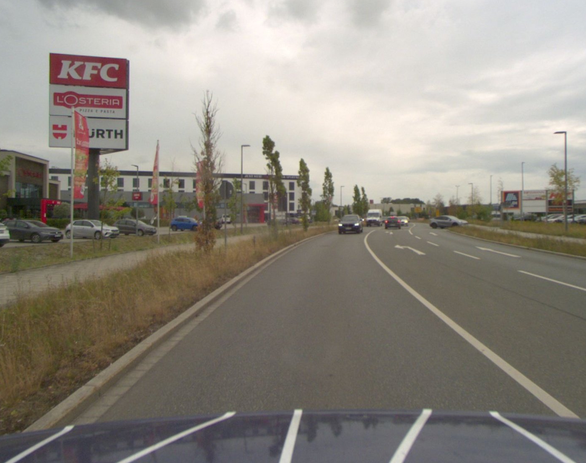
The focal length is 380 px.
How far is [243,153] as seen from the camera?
30.4m

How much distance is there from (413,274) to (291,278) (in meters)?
3.41

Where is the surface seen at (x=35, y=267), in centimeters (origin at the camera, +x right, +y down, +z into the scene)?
(-749, 103, 1128)

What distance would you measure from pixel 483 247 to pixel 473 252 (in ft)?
11.1

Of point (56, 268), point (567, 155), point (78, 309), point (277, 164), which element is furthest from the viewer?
point (567, 155)

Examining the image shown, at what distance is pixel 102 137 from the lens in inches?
1698

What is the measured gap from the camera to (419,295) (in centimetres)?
789

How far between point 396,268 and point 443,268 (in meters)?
1.41

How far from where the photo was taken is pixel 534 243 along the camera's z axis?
19.9 m

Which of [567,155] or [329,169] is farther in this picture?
[329,169]

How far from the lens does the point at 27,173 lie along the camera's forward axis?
50578 millimetres

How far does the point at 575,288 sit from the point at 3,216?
53988 millimetres

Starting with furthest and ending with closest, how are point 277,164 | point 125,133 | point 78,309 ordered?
1. point 125,133
2. point 277,164
3. point 78,309

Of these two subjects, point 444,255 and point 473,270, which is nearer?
point 473,270

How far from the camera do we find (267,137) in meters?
22.5

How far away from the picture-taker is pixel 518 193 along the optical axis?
4772 cm

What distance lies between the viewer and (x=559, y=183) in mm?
29800

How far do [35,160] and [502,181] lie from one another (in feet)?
209

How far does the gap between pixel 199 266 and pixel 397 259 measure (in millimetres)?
7644

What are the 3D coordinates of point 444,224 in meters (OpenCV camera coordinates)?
(18.47, -0.92, 46.32)

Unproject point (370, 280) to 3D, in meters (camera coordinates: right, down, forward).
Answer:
(2.00, 1.24, 9.86)

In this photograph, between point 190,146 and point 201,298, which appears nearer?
point 201,298

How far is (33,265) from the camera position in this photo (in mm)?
11721
